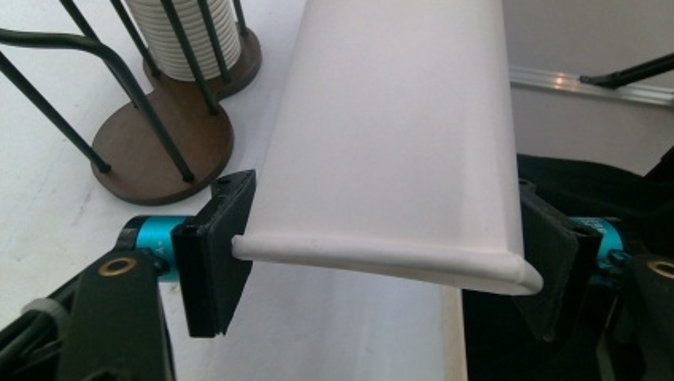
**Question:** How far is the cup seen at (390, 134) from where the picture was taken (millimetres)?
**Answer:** 83 millimetres.

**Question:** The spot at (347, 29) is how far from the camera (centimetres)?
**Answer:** 9.7 centimetres.

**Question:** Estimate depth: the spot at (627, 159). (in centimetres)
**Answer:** 103.5 centimetres.

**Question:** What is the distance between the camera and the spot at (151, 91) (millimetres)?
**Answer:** 305 millimetres.

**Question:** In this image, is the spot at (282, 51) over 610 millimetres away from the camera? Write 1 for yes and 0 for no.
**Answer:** 0

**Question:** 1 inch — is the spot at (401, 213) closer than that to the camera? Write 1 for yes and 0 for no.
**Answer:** 0

